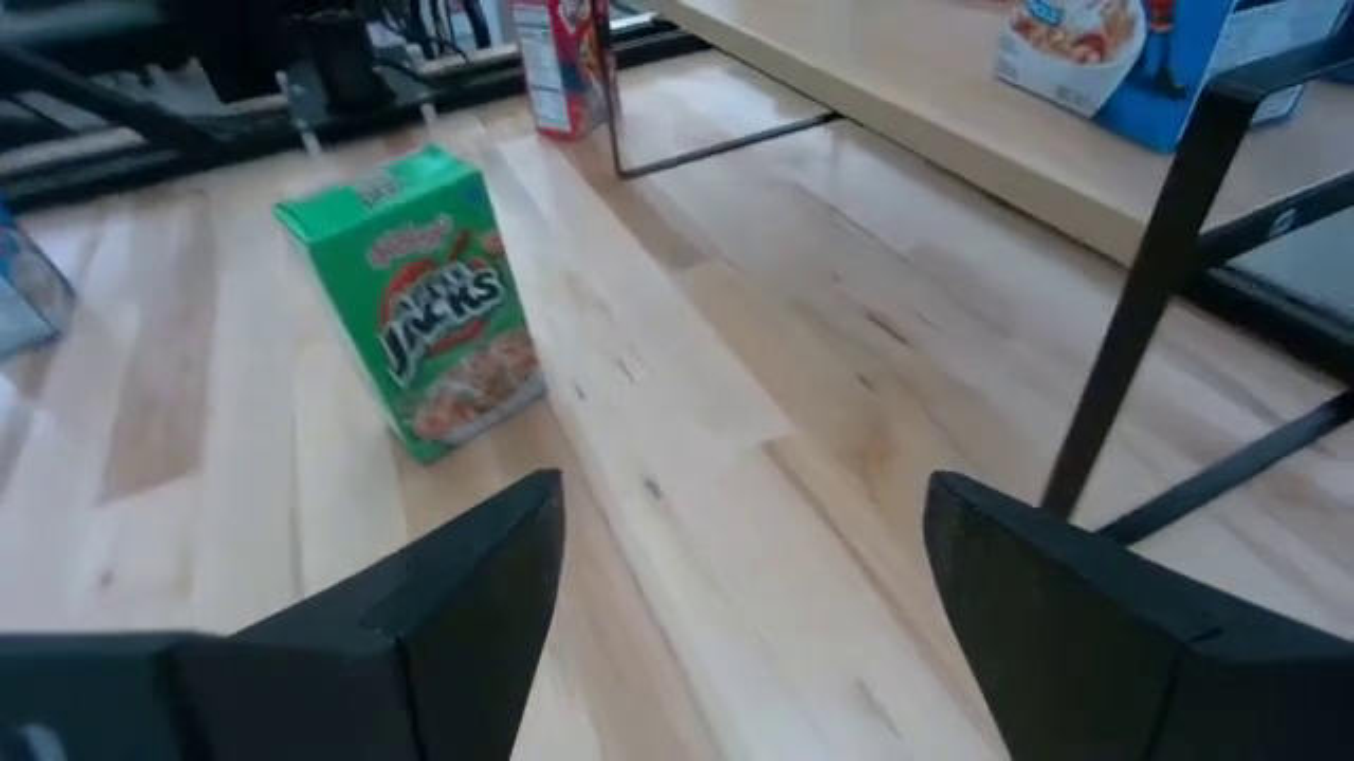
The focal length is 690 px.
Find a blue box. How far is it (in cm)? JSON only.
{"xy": [1115, 56], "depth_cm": 18.0}
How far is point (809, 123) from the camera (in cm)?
56.8
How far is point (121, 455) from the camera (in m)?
0.344
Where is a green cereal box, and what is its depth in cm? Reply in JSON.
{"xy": [396, 239], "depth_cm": 25.9}
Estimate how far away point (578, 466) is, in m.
0.314
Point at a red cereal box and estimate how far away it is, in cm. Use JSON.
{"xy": [572, 119], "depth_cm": 57.3}
